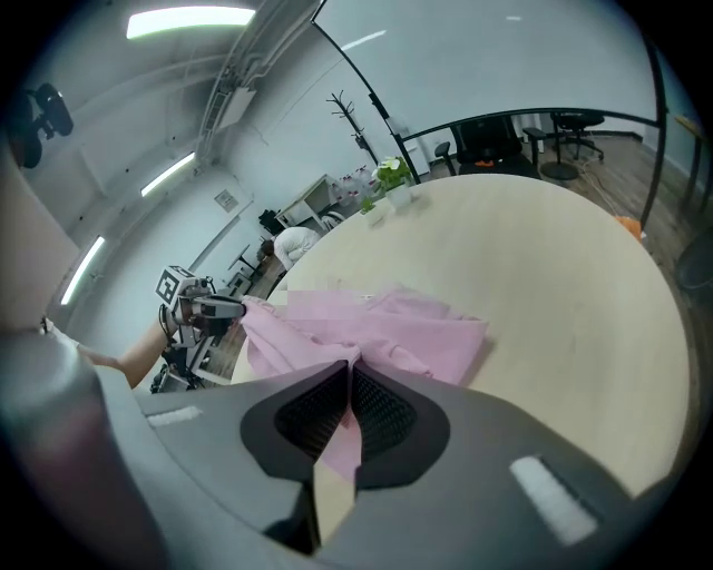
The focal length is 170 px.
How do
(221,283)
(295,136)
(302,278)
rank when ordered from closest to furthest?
1. (302,278)
2. (295,136)
3. (221,283)

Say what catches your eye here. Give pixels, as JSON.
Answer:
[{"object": "rail", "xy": [535, 115]}]

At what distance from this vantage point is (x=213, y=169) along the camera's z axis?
129.39 inches

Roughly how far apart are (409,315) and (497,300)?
0.123 meters

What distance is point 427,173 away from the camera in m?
2.189

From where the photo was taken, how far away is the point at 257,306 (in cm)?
29.5

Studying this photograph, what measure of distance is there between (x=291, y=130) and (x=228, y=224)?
9.320 ft

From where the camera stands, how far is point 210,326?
26.9 centimetres

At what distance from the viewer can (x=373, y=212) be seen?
47.6cm

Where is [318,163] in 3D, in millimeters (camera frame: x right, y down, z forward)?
(-680, -2264, 2849)

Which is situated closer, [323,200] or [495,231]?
[495,231]

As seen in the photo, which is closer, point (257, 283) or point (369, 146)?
point (369, 146)

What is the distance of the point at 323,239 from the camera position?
67.1cm

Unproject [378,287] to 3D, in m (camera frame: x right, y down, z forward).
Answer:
(0.048, 0.015, 0.318)

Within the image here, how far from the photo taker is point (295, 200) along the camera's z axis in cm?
272.0

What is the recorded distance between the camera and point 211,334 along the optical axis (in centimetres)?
27.3

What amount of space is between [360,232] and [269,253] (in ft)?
6.451

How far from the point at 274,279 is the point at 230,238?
2.175 m
